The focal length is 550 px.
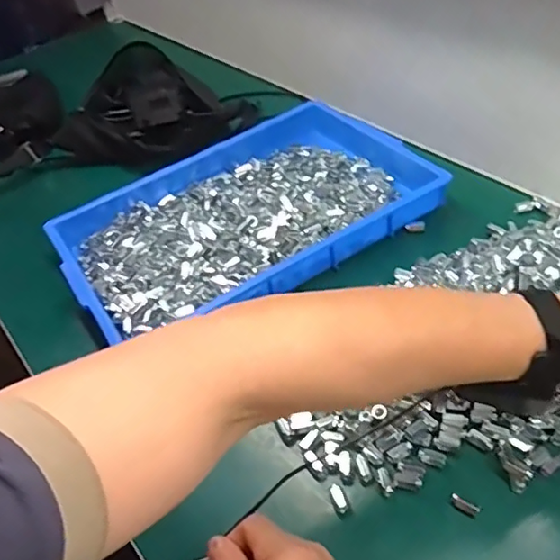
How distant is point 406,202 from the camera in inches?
24.67

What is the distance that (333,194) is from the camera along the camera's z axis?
0.693 metres

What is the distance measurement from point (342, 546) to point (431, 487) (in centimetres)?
8.5

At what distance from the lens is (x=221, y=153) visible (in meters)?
0.797

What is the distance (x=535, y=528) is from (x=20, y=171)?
2.822ft

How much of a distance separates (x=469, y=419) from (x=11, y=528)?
358 mm

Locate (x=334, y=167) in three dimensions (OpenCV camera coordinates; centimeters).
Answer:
(7.2, -14.5, 74.0)

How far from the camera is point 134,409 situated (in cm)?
26.5

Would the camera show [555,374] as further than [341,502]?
No

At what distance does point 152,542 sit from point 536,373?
349mm

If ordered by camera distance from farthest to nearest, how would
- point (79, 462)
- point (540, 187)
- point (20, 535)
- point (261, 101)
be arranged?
point (261, 101), point (540, 187), point (79, 462), point (20, 535)

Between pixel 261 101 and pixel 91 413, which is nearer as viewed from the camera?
pixel 91 413

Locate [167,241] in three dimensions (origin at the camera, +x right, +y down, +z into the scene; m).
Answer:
(-0.133, -0.044, 0.677)

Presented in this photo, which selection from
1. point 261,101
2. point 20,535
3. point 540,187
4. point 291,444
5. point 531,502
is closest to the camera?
point 20,535

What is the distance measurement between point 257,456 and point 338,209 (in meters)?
0.324

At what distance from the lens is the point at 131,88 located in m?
0.882

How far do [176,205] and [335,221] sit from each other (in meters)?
0.214

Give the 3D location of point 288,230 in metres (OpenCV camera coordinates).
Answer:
(0.011, -0.057, 0.657)

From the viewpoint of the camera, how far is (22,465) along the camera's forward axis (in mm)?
232

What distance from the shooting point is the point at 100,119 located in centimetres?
90.8

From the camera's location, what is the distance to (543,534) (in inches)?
14.96

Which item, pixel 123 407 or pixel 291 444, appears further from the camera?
pixel 291 444

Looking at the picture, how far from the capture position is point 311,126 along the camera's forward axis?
0.830 m
